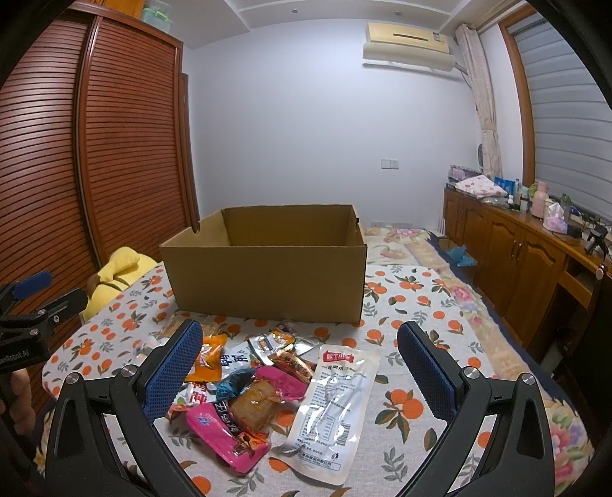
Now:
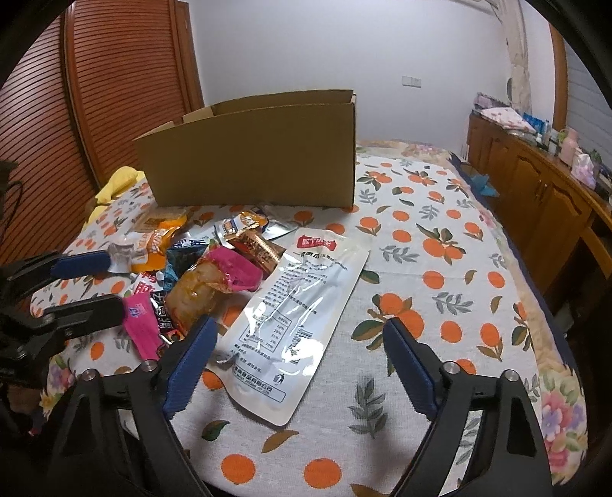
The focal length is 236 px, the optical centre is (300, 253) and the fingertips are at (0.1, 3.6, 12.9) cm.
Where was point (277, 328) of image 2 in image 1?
[326, 425]
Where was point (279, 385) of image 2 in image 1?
[335, 460]
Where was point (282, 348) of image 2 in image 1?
[332, 437]
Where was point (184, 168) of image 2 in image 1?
[213, 284]
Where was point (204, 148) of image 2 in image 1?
[234, 271]
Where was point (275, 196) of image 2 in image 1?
[295, 314]
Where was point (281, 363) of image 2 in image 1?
[334, 447]
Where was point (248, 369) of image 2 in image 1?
[313, 454]
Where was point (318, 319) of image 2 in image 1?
[352, 414]
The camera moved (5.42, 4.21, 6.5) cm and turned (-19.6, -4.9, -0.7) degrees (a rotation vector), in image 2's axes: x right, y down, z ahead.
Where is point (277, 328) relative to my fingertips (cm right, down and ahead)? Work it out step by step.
Same point in image 1: (326, 425)
Lens distortion: too large to triangulate
Depth by eye ≈ 14.7 cm
Right of the camera ≈ -1.5 cm
Down from the camera ≈ 4.9 cm
Offset = (right, down, depth) − fingertips = (-1.5, 4.9, 14.7) − (0.1, 3.6, 12.9) = (-1.6, 1.3, 1.8) cm
Would closing now pinch that exact spot? maybe
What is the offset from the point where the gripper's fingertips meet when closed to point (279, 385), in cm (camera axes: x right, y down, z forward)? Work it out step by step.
Same point in image 1: (335, 460)
Lens distortion: too large to triangulate
Depth by eye ≈ 12.1 cm
Right of the camera ≈ -1.2 cm
Down from the camera ≈ 7.6 cm
Offset = (right, down, depth) − fingertips = (-1.2, 7.6, 12.1) − (0.1, 3.6, 12.9) = (-1.3, 4.0, -0.8) cm
Would closing now pinch that exact spot? no
